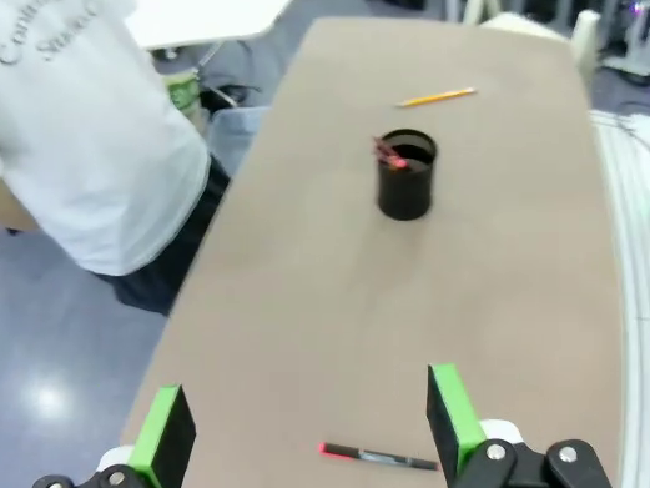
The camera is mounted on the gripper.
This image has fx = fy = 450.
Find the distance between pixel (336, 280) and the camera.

0.590 m from the camera.

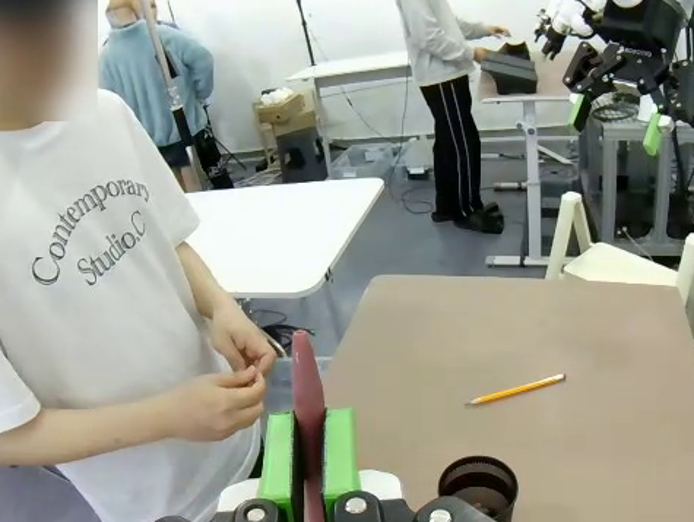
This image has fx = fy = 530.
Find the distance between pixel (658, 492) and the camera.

0.528 m from the camera.

